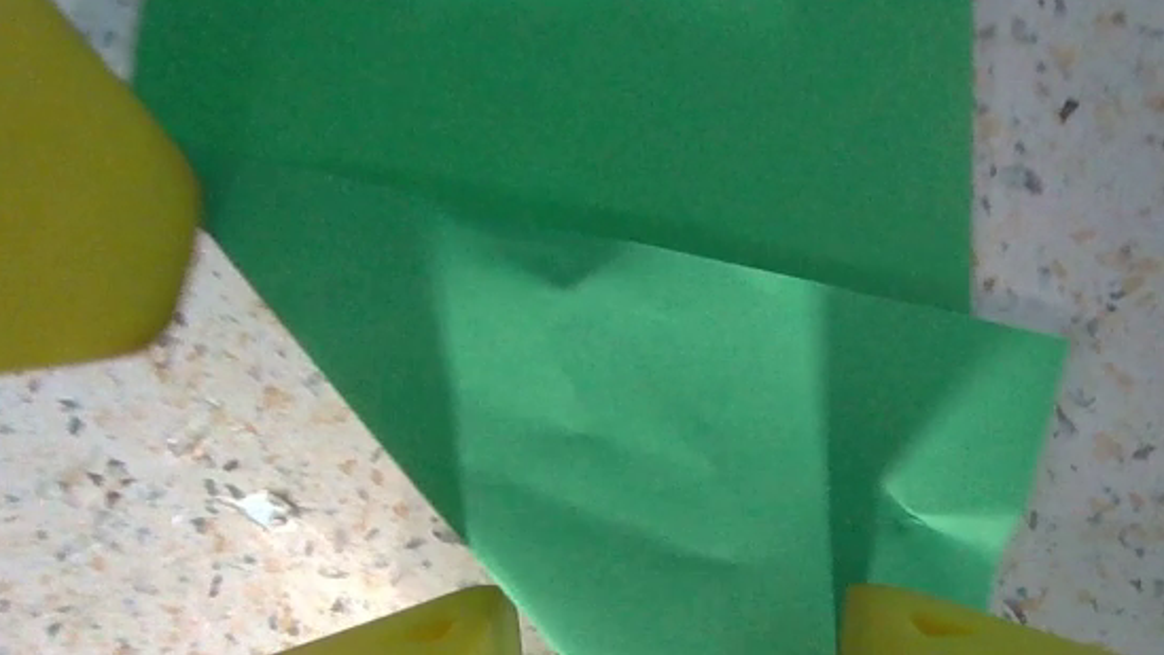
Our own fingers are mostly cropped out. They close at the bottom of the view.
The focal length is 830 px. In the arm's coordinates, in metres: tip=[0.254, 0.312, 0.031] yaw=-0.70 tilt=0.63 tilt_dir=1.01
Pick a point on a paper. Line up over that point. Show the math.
Paper: pixel (501, 66)
Spot straight below the gripper: (689, 607)
Offset right in the picture ≈ -0.028 m
Offset up in the picture ≈ 0.077 m
Picture right, in the arm's axes = (cos(yaw), sin(yaw)) = (cos(-0.70), sin(-0.70)) = (0.765, -0.644)
Picture up, in the arm's axes = (-sin(yaw), cos(yaw)) = (0.644, 0.765)
Move = offset right × picture right + offset up × picture up = -0.028 × (0.765, -0.644) + 0.077 × (0.644, 0.765) = (0.028, 0.077) m
Goal = tip + move = (0.254, 0.312) + (0.028, 0.077) = (0.282, 0.389) m
Distance to move = √(0.028² + 0.077²) = 0.082 m
Lined up to begin with (within 0.02 m)? 0.082 ≥ 0.02, so no
